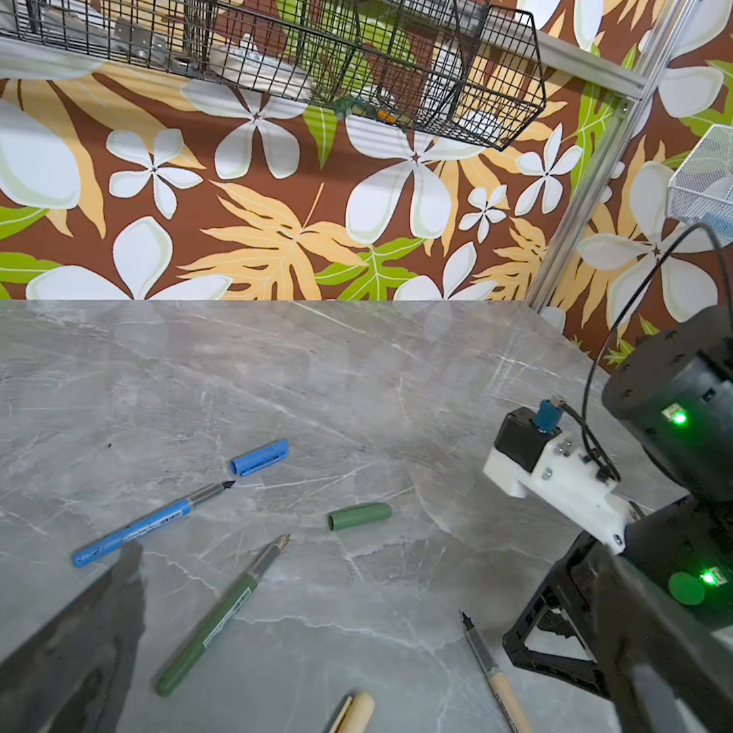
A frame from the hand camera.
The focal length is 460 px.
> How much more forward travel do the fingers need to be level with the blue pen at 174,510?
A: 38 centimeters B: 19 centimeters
B: 19 centimeters
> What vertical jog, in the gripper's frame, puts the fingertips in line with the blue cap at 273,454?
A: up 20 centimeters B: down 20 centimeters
B: down 20 centimeters
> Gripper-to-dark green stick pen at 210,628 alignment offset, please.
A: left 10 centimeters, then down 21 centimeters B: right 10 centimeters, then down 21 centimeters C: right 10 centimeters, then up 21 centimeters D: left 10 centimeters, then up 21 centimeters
A: left 10 centimeters, then down 21 centimeters
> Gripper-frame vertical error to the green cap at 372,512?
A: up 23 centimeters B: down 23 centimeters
B: down 23 centimeters
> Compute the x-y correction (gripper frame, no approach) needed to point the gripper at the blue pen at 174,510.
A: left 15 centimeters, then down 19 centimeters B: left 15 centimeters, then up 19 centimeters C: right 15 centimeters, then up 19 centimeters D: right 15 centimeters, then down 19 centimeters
A: left 15 centimeters, then down 19 centimeters
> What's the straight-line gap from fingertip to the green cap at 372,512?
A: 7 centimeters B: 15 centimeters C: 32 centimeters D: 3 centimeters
C: 32 centimeters
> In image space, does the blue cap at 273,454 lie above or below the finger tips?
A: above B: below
A: above
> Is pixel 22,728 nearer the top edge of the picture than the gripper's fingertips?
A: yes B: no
B: no
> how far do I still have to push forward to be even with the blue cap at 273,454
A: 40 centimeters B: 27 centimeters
B: 27 centimeters
